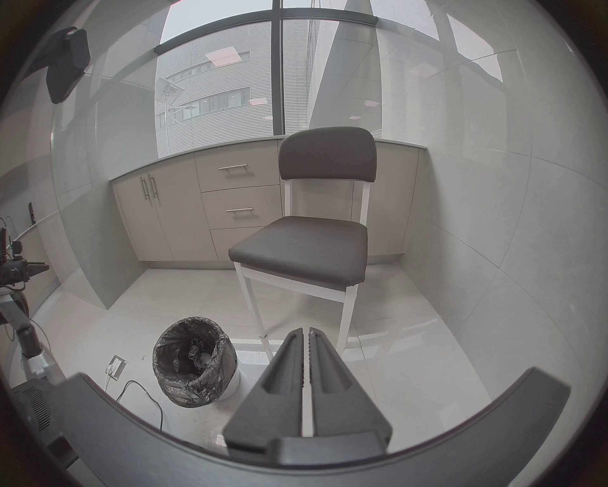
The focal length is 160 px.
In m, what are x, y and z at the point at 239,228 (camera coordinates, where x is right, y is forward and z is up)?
(-0.366, 0.902, 0.090)

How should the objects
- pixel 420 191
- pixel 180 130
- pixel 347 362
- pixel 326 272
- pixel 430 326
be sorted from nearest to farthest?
pixel 326 272
pixel 347 362
pixel 430 326
pixel 420 191
pixel 180 130

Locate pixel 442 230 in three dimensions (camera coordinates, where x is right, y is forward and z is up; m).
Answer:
(0.691, 0.666, 0.070)

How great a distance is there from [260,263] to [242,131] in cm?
121.9

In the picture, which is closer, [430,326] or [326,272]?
[326,272]

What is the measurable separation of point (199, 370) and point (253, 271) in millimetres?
415

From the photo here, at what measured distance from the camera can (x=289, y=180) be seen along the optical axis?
0.69 meters

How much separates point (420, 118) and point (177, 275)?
1.89 metres

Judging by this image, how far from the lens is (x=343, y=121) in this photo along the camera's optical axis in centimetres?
106.7

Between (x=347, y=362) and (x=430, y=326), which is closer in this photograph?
(x=347, y=362)

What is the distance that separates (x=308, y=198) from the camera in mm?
832

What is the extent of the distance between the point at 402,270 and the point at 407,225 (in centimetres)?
32.8

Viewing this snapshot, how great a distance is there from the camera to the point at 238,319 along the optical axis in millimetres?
736

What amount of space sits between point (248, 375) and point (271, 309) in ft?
1.12

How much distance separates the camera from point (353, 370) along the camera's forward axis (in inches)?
20.04

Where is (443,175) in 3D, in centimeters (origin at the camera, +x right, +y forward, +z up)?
(67.9, 61.2, 33.5)

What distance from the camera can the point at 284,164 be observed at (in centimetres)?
64.0

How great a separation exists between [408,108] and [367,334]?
4.263 feet

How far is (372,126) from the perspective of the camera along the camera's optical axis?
3.572 feet

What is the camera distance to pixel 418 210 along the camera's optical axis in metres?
0.85

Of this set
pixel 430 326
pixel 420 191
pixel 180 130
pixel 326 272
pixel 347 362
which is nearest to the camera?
pixel 326 272

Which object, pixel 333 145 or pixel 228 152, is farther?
pixel 228 152

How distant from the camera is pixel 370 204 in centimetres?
85.6
